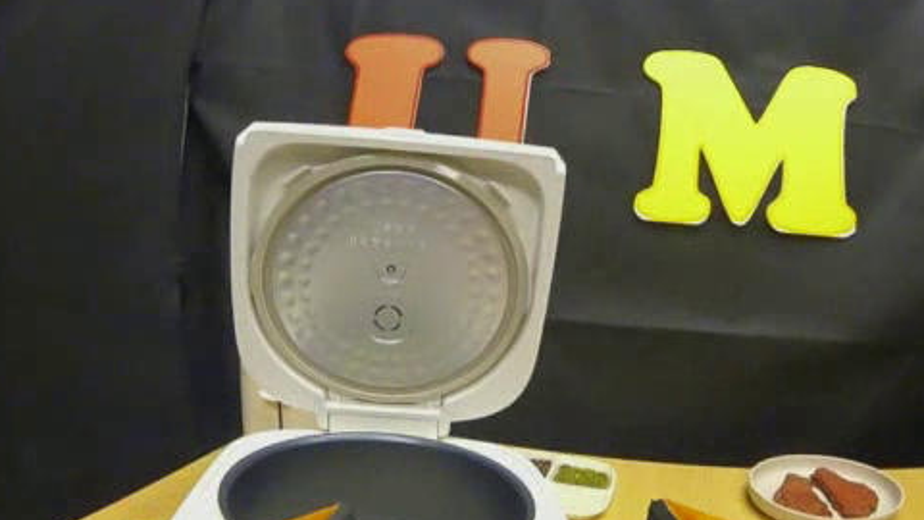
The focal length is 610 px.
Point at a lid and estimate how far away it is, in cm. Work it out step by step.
Position in the image: (397, 224)
Edge pixels: (231, 269), (548, 291)
Apparent size = √((548 − 231)² + (291 − 269)²) = 318 px
Real size ≈ 22.3 cm
Depth = focal length × real size / apparent size = 610 × 22.3 / 318 = 42.8 cm
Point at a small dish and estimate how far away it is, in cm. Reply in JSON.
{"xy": [782, 465], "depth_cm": 69.3}
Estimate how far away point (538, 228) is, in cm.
42.3
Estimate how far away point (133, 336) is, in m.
0.785
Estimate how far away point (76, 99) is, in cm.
66.5
